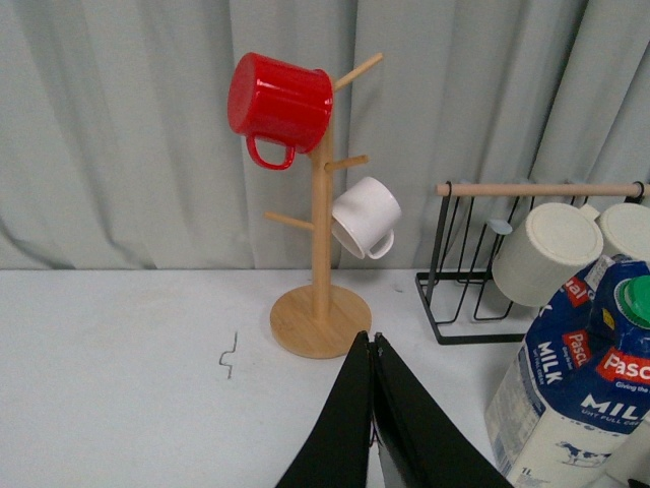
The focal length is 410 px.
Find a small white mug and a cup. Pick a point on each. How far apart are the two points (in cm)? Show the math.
Small white mug: at (559, 239), depth ≈ 39.4 cm
Cup: at (280, 102), depth ≈ 32.1 cm
Gap in the image plane ≈ 28.5 cm
Depth gap = 39.4 - 32.1 = 7.3 cm
Distance = √(gap in the image plane² + depth gap²) = √(28.5² + 7.3²) = 29.4 cm
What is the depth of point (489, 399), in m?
0.425
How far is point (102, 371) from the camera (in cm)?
44.4
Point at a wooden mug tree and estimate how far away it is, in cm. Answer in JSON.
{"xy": [317, 317], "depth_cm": 49.4}
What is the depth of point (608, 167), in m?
0.496
